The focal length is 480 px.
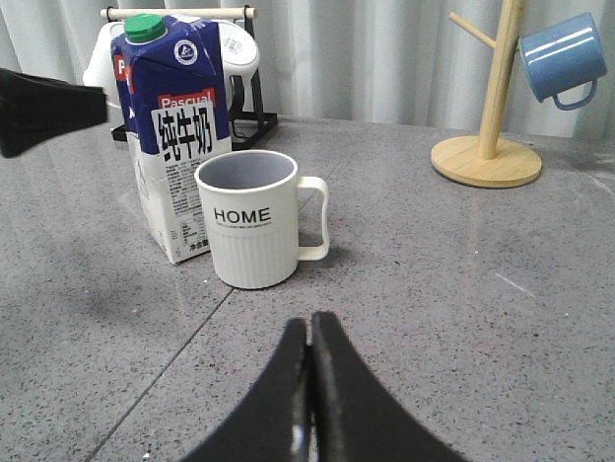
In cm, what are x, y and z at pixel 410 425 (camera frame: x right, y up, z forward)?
(1.5, -2.8, 7.1)

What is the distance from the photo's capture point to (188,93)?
1.260 feet

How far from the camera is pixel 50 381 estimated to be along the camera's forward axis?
0.338 metres

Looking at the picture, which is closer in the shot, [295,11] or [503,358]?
[503,358]

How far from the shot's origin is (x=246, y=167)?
1.389 ft

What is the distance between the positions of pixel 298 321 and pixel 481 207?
45.3 centimetres

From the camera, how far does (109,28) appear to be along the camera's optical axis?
0.607m

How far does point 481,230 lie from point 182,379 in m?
0.313

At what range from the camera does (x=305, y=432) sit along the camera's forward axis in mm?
70

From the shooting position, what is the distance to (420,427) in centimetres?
7.1

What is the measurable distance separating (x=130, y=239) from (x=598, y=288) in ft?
1.397

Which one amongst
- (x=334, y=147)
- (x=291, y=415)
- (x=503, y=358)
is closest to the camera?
(x=291, y=415)

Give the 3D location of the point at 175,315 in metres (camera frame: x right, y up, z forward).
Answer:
(-0.105, -0.067, 0.391)

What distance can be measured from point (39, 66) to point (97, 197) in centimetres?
59.6

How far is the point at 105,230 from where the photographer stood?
0.505m

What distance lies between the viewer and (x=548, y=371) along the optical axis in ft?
1.090

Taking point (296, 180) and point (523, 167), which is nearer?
point (296, 180)

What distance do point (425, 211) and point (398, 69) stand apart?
1.007 ft

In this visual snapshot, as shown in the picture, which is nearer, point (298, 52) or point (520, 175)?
point (520, 175)

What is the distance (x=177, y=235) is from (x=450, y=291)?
0.241 meters

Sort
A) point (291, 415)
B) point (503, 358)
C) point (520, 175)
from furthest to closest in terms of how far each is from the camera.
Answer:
point (520, 175)
point (503, 358)
point (291, 415)

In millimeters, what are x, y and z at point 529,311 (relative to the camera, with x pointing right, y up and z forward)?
(172, -62, 382)

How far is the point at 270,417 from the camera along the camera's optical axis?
7.4cm
